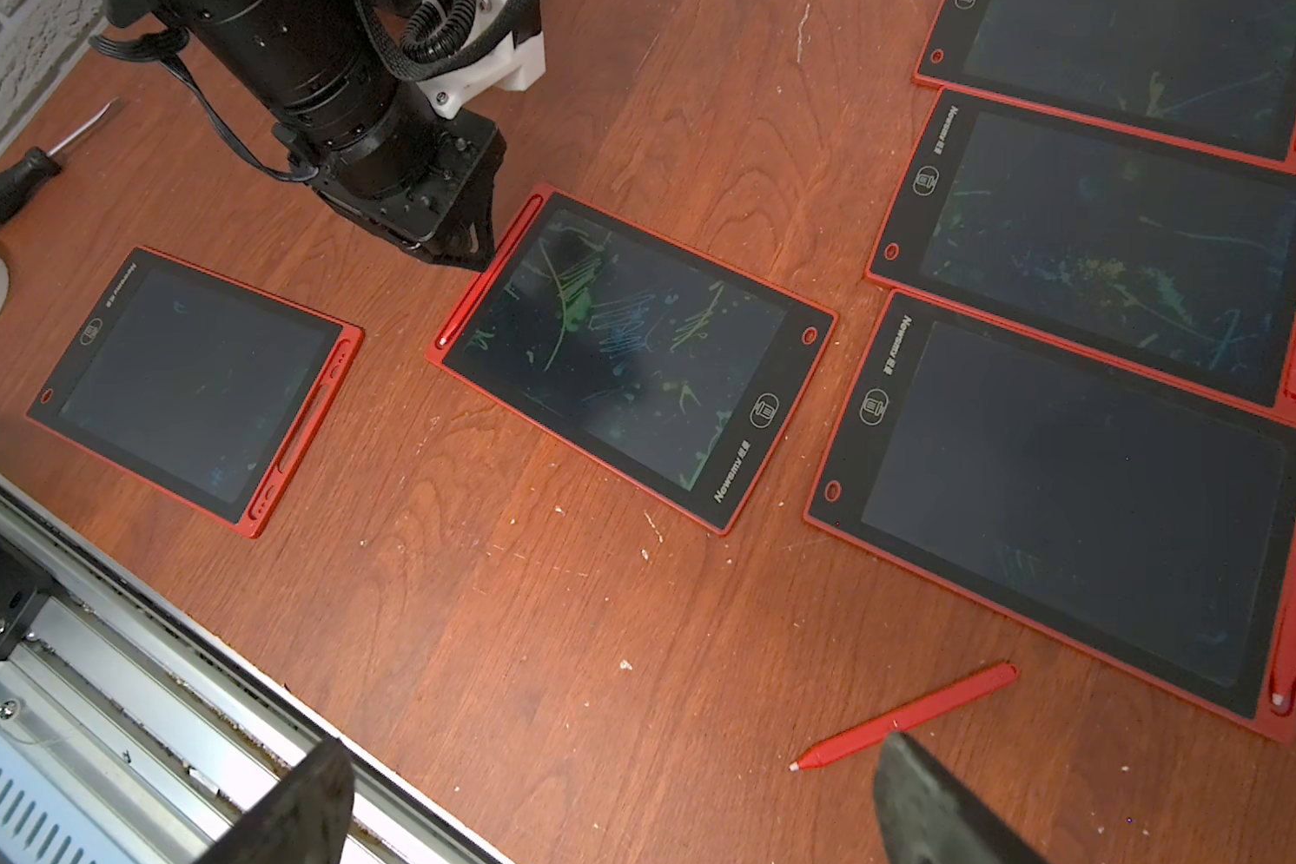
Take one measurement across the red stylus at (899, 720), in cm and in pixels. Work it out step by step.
Physical span ~ 11.7 cm
Edge pixels: (790, 769), (1016, 669)
Apparent span = sqrt((1016 - 790)**2 + (769 - 669)**2) = 247 px
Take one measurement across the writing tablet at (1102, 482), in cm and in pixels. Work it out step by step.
Physical span ~ 14.1 cm
Edge pixels: (1045, 631), (1143, 377)
Apparent span = sqrt((1143 - 1045)**2 + (631 - 377)**2) = 272 px
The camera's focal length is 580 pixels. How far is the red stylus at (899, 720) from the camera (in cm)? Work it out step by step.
Distance from the camera = focal length * physical span / apparent span = 580 * 11.7 / 247 = 27.5 cm
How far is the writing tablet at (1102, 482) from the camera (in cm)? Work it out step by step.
Distance from the camera = focal length * physical span / apparent span = 580 * 14.1 / 272 = 30.1 cm
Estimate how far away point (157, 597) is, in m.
0.358
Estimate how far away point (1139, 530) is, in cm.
29.3
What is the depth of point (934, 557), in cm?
30.1
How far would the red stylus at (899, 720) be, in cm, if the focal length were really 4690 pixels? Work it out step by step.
Distance from the camera = focal length * physical span / apparent span = 4690 * 11.7 / 247 = 222.2 cm
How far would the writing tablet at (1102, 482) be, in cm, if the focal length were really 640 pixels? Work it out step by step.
Distance from the camera = focal length * physical span / apparent span = 640 * 14.1 / 272 = 33.2 cm
